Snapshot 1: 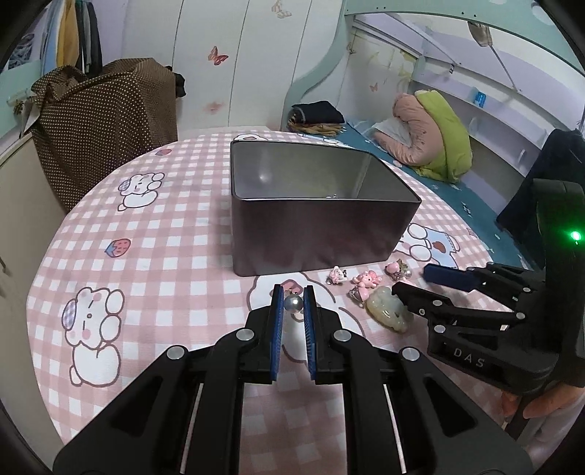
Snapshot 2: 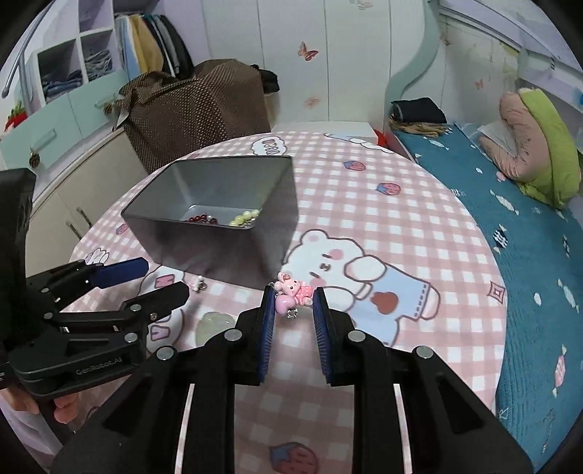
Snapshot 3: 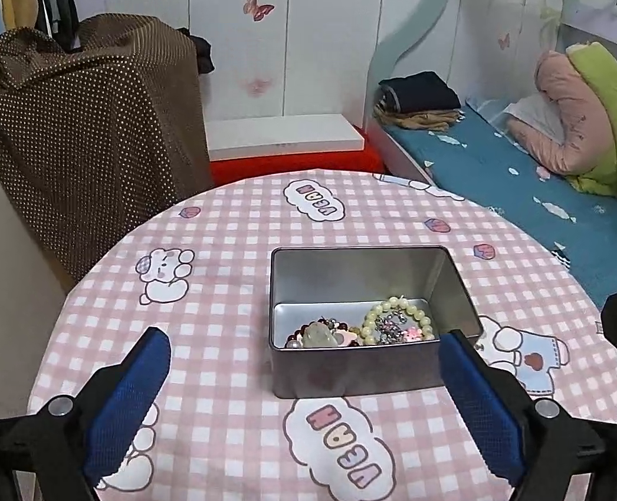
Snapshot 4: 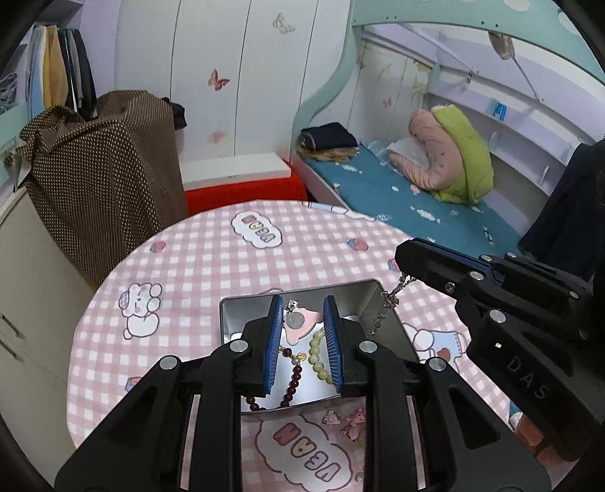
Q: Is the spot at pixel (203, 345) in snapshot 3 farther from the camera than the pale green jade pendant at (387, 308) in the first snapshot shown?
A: Yes.
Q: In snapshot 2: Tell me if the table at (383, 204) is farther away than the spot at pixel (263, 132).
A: No.
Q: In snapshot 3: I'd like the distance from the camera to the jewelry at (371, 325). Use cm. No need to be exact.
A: Roughly 30 centimetres.
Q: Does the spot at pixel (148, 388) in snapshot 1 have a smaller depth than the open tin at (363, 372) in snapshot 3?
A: Yes.
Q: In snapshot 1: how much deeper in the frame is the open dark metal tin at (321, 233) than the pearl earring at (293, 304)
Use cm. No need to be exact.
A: Roughly 3 centimetres.
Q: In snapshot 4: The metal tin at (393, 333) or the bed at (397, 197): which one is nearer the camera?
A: The metal tin.
